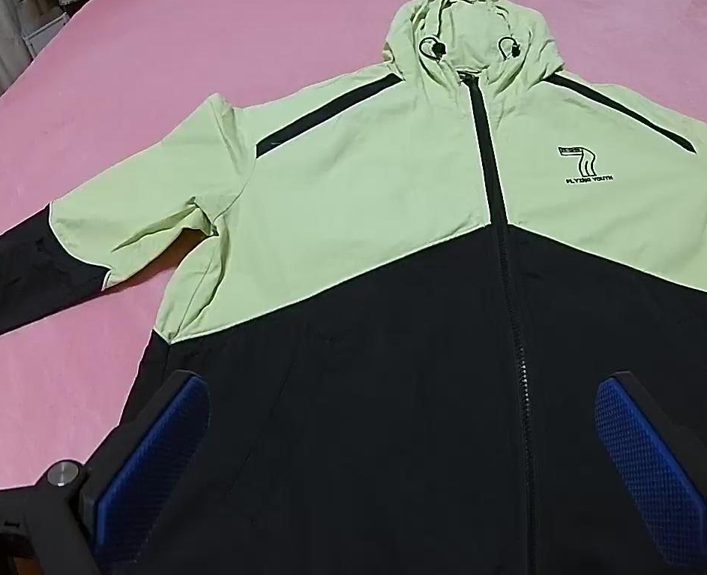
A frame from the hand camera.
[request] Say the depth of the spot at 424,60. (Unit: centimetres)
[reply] Close to 52.7 cm.
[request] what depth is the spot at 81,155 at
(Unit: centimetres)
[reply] Somewhere near 55.9 cm.
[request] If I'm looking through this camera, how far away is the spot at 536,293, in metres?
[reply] Maybe 0.335 m.
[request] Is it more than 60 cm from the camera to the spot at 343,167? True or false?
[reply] false
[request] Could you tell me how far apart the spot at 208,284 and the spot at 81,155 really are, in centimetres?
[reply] Approximately 37.1 cm.
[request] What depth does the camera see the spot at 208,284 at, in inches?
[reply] It's about 14.7 in away.
